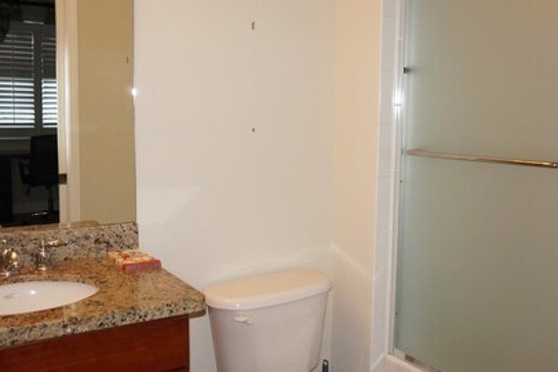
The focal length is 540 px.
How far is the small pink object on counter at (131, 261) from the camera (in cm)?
159.1
